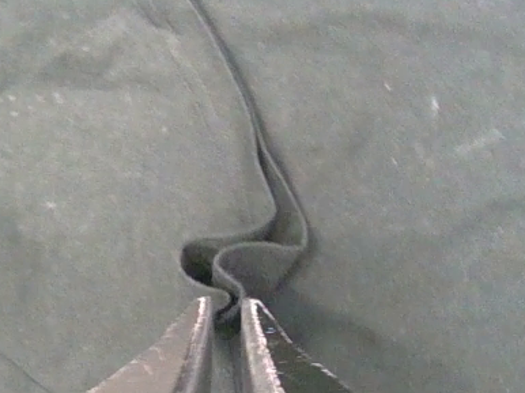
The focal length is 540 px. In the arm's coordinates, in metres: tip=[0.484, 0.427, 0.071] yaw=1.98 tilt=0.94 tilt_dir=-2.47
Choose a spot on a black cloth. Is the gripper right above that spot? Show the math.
Black cloth: pixel (246, 252)
Where the gripper would land: (269, 298)
Error right in the image ≈ -0.004 m
Error up in the image ≈ 0.017 m
Image right, in the arm's axes = (cos(yaw), sin(yaw)) = (cos(1.98), sin(1.98)) = (-0.398, 0.917)
Image up, in the arm's axes = (-sin(yaw), cos(yaw)) = (-0.917, -0.398)
Move = error right × image right + error up × image up = -0.004 × (-0.398, 0.917) + 0.017 × (-0.917, -0.398) = (-0.014, -0.010) m
Target = tip + move = (0.484, 0.427) + (-0.014, -0.010) = (0.470, 0.417) m
Distance to move = √((-0.014)² + (-0.010)²) = 0.017 m
Lined up (within 0.02 m)? 0.017 < 0.02, so yes
